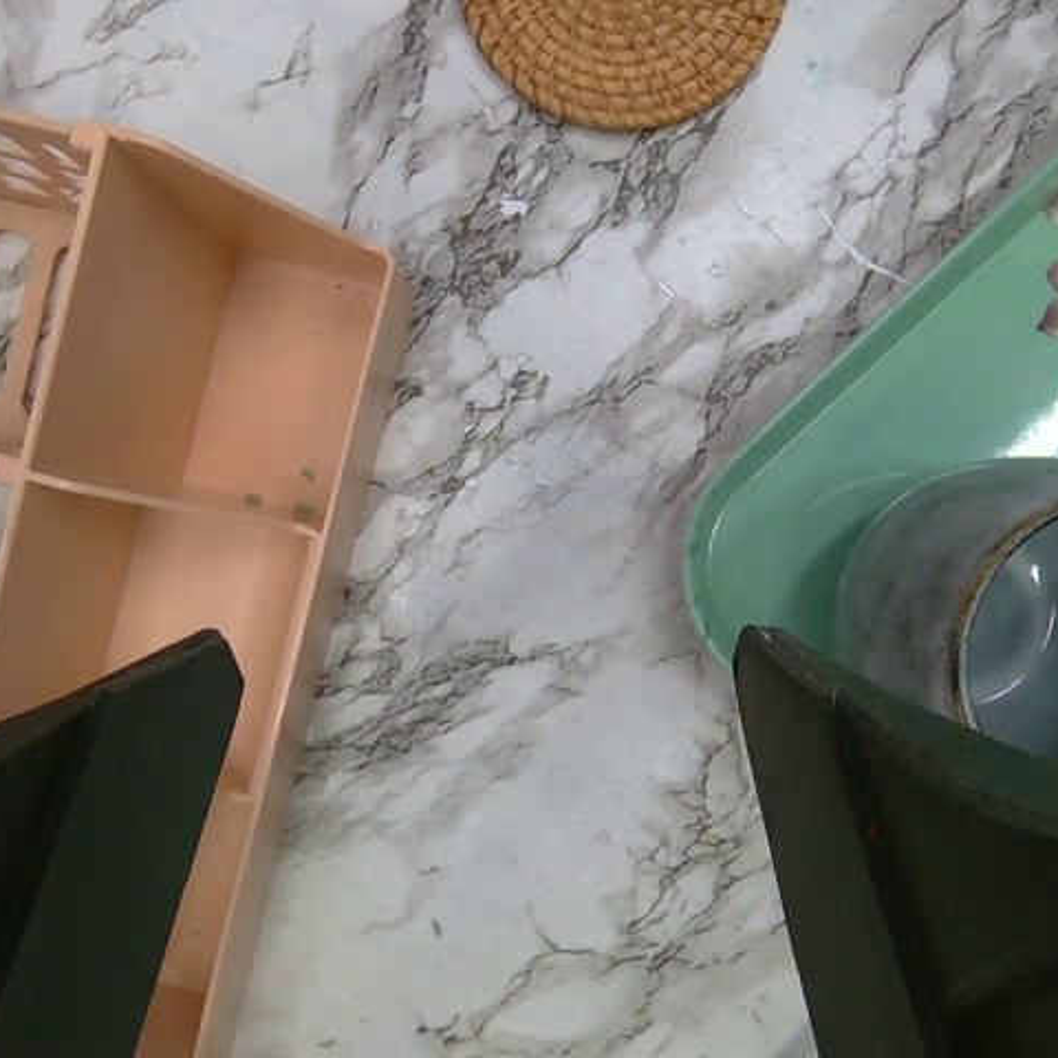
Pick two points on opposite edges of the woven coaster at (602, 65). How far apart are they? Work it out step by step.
Actual span ≈ 8.4 cm
Edges: (492, 65), (754, 65)
Apparent span = 754 − 492 = 262 px
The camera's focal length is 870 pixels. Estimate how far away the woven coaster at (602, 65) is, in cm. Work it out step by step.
Distance from the camera = focal length × actual span / apparent span = 870 × 8.4 / 262 = 27.9 cm
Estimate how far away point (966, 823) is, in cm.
7.4
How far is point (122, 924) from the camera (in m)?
0.106
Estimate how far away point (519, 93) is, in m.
0.280
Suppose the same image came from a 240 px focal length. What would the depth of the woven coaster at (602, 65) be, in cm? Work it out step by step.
Distance from the camera = focal length × actual span / apparent span = 240 × 8.4 / 262 = 7.7 cm
